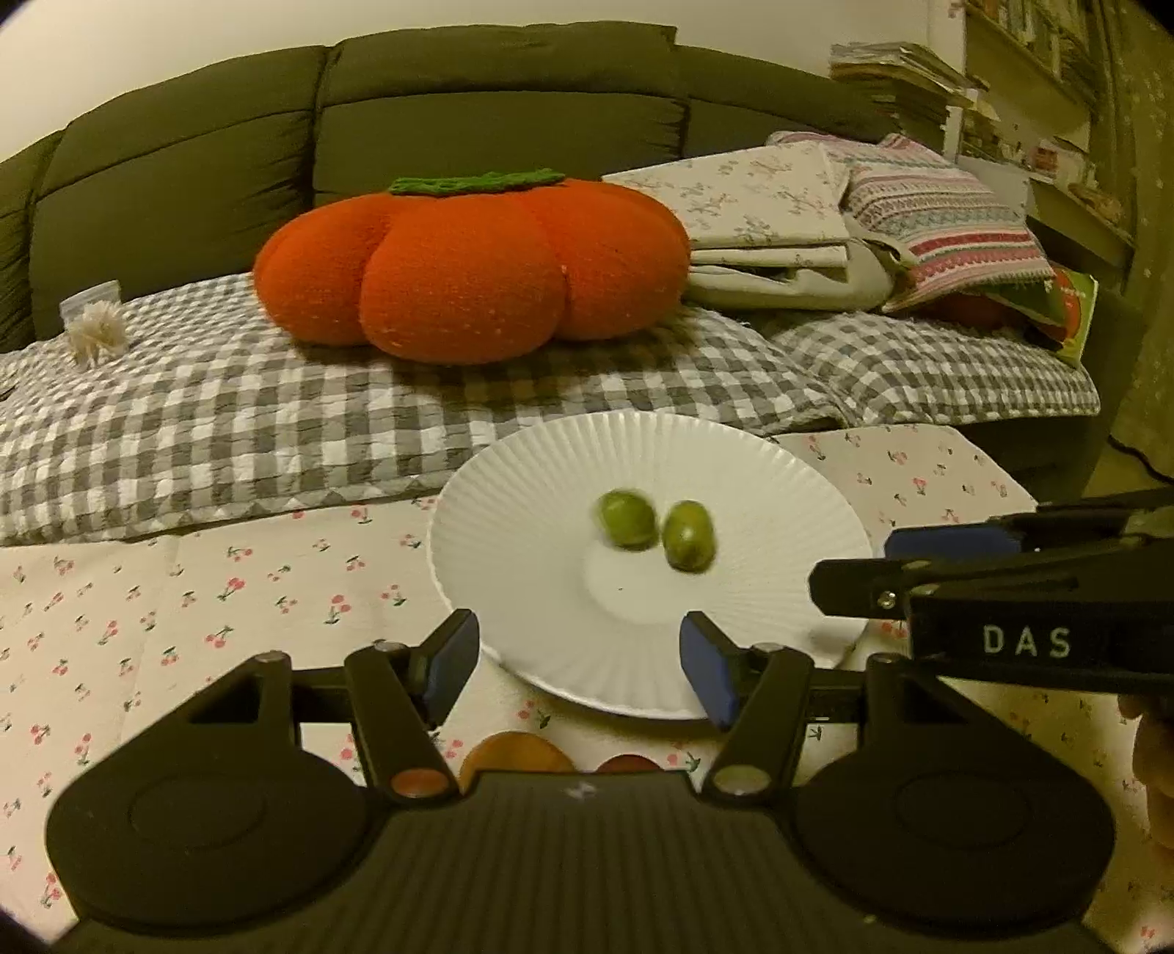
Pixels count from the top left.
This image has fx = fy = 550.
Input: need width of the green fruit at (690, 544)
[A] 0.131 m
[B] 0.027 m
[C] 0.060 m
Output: [B]
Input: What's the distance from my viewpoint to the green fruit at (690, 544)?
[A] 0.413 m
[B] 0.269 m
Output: [B]
